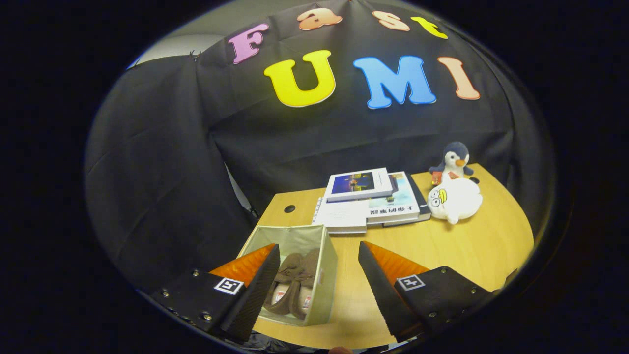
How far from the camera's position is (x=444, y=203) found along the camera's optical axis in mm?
369

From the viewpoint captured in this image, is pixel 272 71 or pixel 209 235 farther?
pixel 209 235

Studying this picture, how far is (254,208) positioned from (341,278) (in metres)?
0.942

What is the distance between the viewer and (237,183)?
101.4 cm

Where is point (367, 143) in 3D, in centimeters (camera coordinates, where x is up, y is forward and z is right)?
(21.4, 72.0, 23.0)

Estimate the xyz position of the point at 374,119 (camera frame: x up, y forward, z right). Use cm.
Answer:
(32.9, 64.8, 24.9)

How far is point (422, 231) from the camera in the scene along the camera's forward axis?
0.396 m

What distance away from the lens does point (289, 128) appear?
2.435ft

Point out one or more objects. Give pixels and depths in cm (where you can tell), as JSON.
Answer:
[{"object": "storage box", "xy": [295, 268], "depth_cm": 38.9}, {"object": "desk", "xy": [471, 246]}]

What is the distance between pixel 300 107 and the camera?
67.5cm

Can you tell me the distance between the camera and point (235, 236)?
88.4cm

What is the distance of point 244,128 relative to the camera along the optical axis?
2.540 feet

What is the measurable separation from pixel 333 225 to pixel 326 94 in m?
0.617

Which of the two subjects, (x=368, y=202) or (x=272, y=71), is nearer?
(x=368, y=202)

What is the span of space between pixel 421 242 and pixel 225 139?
43.38 inches

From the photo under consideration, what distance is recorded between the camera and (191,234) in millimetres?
605

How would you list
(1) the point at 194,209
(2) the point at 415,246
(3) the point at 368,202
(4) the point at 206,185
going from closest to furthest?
(2) the point at 415,246
(3) the point at 368,202
(1) the point at 194,209
(4) the point at 206,185

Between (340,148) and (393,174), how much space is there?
291 mm
